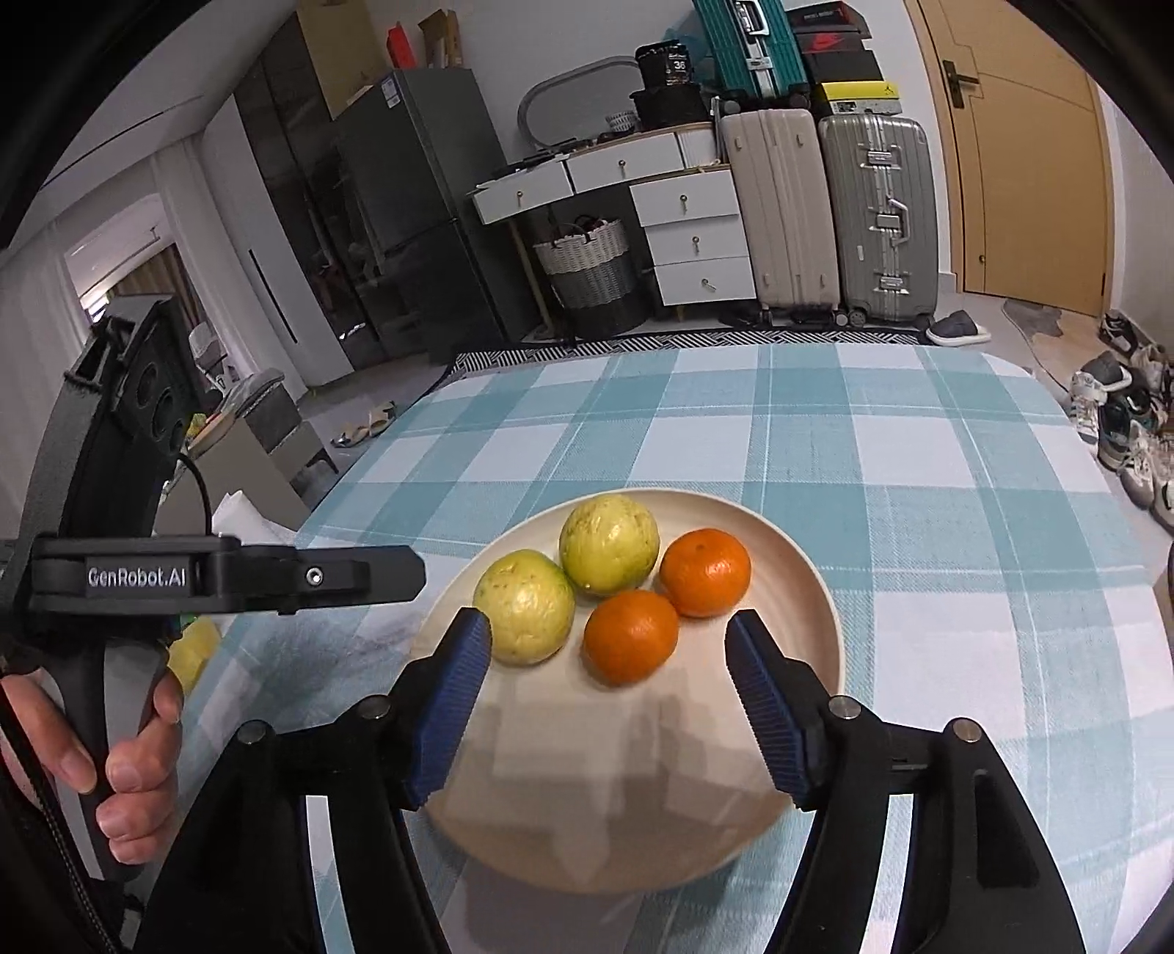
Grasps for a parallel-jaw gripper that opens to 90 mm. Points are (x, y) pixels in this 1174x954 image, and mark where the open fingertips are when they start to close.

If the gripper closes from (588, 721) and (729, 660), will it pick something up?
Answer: No

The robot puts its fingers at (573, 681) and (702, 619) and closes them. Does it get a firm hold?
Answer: Yes

